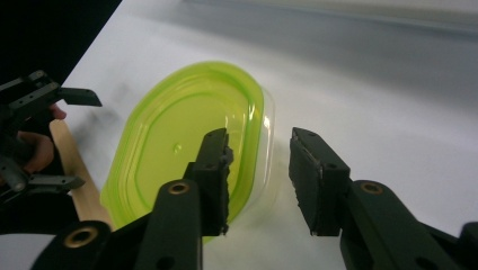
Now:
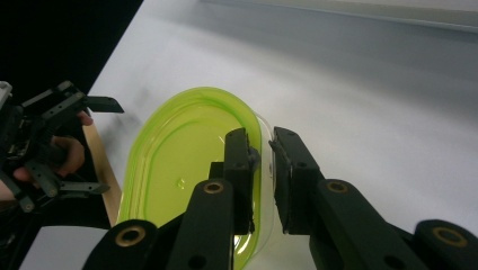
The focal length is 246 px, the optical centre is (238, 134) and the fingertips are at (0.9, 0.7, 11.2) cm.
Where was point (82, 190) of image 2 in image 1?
[55, 184]
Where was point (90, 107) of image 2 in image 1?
[65, 99]
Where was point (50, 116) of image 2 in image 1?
[19, 106]
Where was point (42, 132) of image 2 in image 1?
[8, 122]
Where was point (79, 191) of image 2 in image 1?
[51, 185]
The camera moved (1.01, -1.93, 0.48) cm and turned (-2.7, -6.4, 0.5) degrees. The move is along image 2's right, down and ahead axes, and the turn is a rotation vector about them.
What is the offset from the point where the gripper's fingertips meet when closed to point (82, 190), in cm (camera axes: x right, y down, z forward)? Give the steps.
In image 1: (55, 184)
Lens distortion: small
With the camera's turn undone = (55, 184) rotated by (2.7, 6.4, -0.5) degrees = (96, 170)
Parallax in y = 170 − 190 = -20 px
Pixels from centre = 170 − 134 = 36 px
Depth = (focal length × move down − pixels from centre × move ahead) / parallax = (246 × (-1.93) − 36 × 0.48) / (-20) = (-474.78 − 17.28) / (-20) = -492.06 / (-20) = 24.6 cm
Right of the camera = (x − centre x) × depth / focal length = (82 − 238) × 24.6 / 246 = -15.6 cm
Down from the camera = (y − centre y) × depth / focal length = (190 − 134) × 24.6 / 246 = 5.6 cm
Offset = (right, down, depth) − fingertips = (-15.6, 5.6, 24.6) − (0.9, 0.7, 11.2) = (-16.5, 4.9, 13.4) cm
If I closed now, would that point be between the fingertips? no
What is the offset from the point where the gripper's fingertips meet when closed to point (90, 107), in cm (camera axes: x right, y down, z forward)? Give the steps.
In image 1: (65, 99)
Lens distortion: small
With the camera's turn undone = (65, 99) rotated by (2.7, 6.4, -0.5) degrees = (102, 91)
Parallax in y = 91 − 107 = -16 px
Pixels from centre = 91 − 134 = -43 px
Depth = (focal length × move down − pixels from centre × move ahead) / parallax = (246 × (-1.93) − (-43) × 0.48) / (-16) = (-474.78 − (-20.64)) / (-16) = -454.14 / (-16) = 28.4 cm
Right of the camera = (x − centre x) × depth / focal length = (90 − 238) × 28.4 / 246 = -17.1 cm
Down from the camera = (y − centre y) × depth / focal length = (107 − 134) × 28.4 / 246 = -3.1 cm
Offset = (right, down, depth) − fingertips = (-17.1, -3.1, 28.4) − (0.9, 0.7, 11.2) = (-18.0, -3.8, 17.2) cm
If I closed now, would that point be between the fingertips? no
